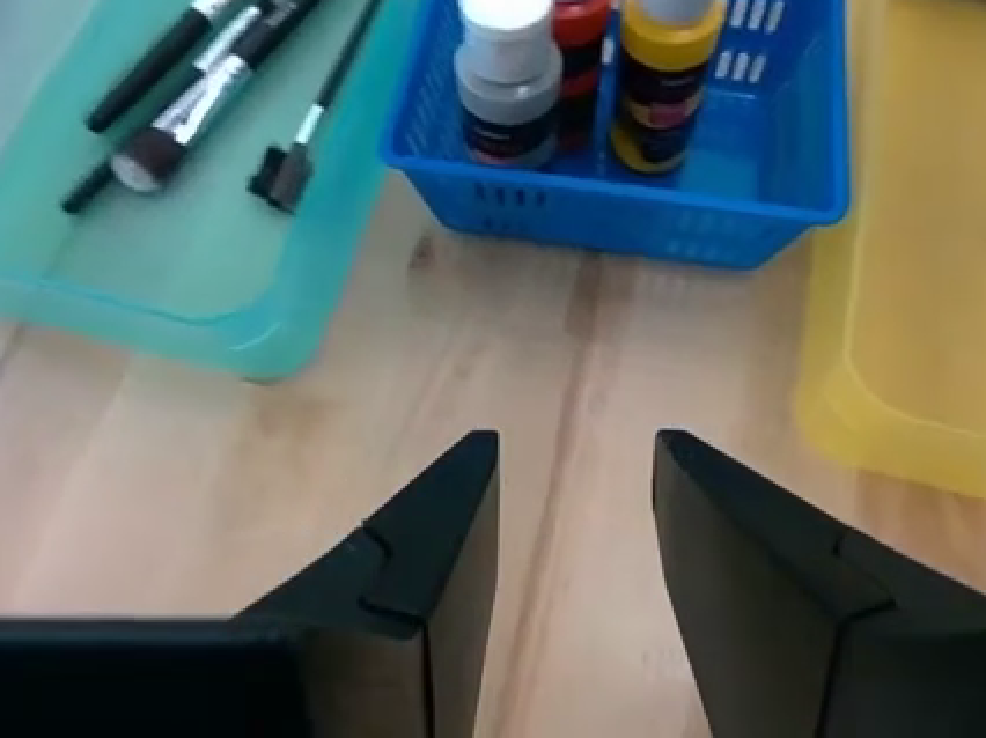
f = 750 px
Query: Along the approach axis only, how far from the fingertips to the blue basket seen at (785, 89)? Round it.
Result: 0.22 metres
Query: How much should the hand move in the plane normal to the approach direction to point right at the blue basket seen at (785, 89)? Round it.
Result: right: 0.10 metres, then up: 0.04 metres
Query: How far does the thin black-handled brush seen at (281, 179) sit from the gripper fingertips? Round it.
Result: 0.23 metres
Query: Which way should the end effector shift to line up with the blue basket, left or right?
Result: right
